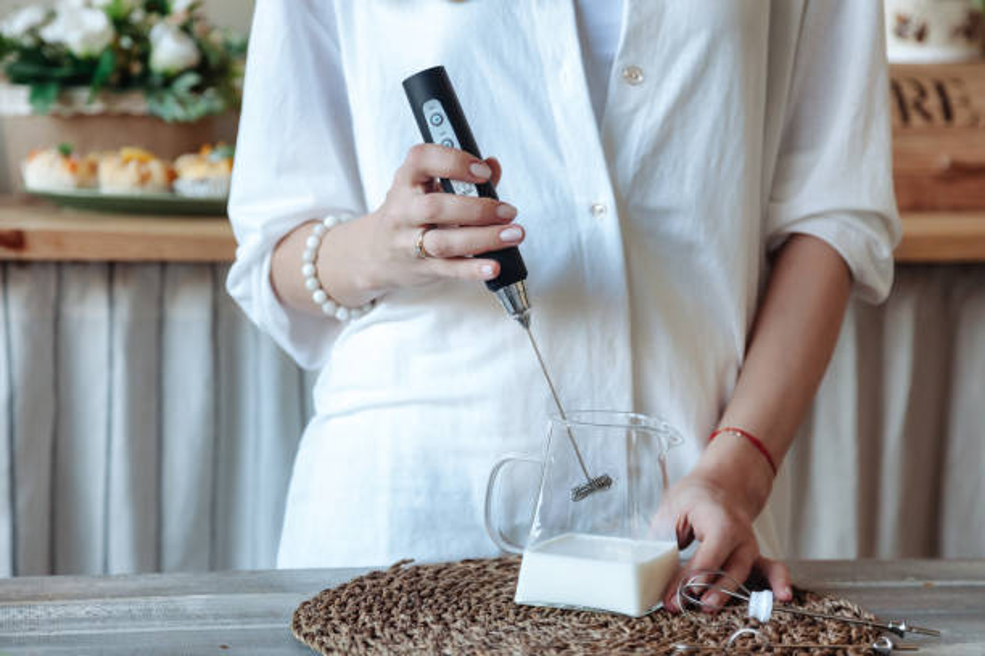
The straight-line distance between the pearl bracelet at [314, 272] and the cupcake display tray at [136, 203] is 28 in.
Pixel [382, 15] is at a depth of 45 in.
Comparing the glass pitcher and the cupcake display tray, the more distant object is the cupcake display tray.
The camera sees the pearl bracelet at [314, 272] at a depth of 46 in.
